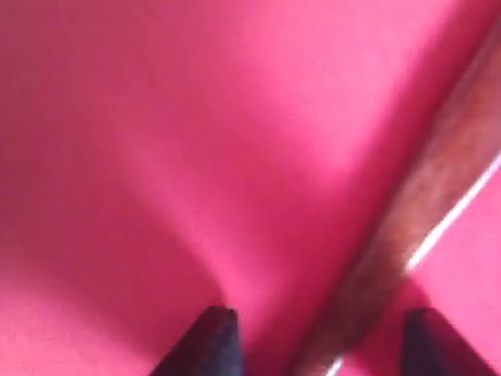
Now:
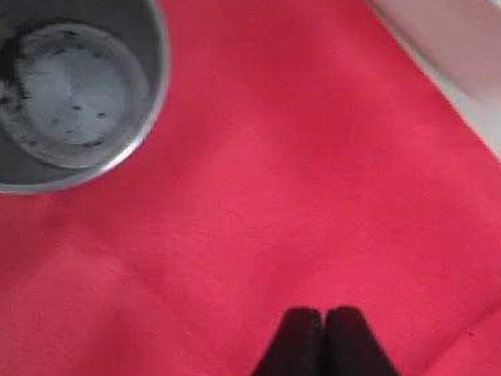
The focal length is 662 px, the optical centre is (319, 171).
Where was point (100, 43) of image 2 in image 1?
out of view
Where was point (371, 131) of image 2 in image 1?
out of view
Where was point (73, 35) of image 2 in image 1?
out of view
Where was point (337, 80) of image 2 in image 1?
out of view
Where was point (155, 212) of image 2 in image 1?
out of view
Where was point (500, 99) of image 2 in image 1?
out of view
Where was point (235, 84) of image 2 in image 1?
out of view
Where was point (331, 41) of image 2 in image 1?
out of view
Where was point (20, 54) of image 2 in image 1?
out of view
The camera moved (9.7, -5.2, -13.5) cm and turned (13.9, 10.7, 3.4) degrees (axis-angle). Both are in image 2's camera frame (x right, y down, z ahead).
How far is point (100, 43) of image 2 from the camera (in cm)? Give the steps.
In image 1: out of view, so can't triangulate
Depth by eye ≈ 25.6 cm
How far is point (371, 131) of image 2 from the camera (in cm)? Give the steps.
In image 1: out of view, so can't triangulate
Depth by eye ≈ 26.8 cm
